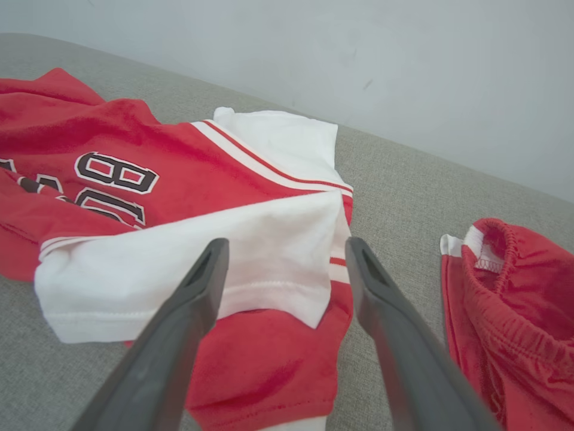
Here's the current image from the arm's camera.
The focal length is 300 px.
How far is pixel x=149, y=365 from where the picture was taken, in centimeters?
~6.1 cm
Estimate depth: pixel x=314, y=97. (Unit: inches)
~19.1 in
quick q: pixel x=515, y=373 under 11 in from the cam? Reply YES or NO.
YES
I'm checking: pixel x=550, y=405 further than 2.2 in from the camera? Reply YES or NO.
YES
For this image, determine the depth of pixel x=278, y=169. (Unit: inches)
~9.1 in
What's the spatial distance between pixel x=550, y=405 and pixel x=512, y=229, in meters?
~0.095 m
